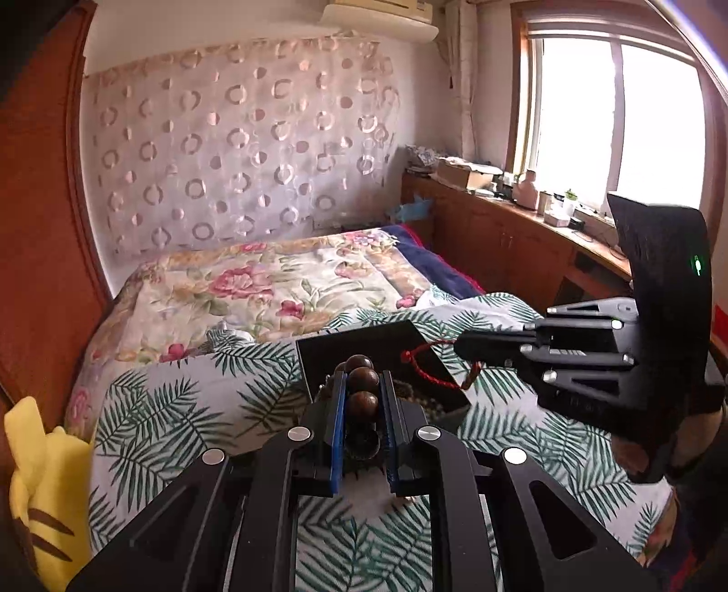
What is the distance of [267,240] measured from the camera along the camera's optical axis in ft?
6.47

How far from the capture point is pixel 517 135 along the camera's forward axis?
1.44 m

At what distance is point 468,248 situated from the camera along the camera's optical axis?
5.456 feet

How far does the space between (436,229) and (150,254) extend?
2108mm

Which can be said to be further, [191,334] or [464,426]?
[191,334]

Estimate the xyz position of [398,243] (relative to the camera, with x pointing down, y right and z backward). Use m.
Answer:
(-0.332, 0.176, -1.369)

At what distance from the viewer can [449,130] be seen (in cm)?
183.1

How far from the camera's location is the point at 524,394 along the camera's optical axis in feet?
0.95

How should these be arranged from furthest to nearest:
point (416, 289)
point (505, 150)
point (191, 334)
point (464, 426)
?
point (505, 150) > point (416, 289) > point (191, 334) > point (464, 426)

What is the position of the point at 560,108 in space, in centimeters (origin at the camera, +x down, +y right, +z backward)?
(-131.3, 128.2, -111.3)

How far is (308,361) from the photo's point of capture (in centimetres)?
28.2

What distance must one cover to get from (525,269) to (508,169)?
854 mm

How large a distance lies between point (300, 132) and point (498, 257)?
1.54m

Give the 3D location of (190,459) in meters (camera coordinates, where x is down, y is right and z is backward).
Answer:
(0.145, -0.168, -0.205)

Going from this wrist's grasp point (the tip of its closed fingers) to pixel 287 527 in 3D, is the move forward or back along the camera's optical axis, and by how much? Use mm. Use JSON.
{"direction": "back", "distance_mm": 84}

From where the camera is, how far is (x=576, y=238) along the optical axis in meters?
1.03

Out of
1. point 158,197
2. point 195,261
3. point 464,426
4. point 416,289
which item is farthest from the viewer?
point 158,197

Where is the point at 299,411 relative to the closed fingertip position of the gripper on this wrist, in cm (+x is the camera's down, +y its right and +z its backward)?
(7.0, -6.6, -13.9)

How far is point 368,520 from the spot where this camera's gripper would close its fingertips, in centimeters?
14.6

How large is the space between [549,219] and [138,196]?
100.12 inches

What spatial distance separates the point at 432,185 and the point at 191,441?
201.9 centimetres

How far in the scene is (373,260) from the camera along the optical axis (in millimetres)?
1222

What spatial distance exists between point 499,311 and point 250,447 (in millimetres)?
412

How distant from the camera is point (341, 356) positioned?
0.29m

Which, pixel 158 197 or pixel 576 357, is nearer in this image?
pixel 576 357

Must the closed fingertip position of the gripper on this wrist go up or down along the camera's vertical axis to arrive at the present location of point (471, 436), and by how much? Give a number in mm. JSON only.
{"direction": "down", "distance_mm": 93}

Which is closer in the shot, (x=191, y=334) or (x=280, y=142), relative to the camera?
(x=191, y=334)
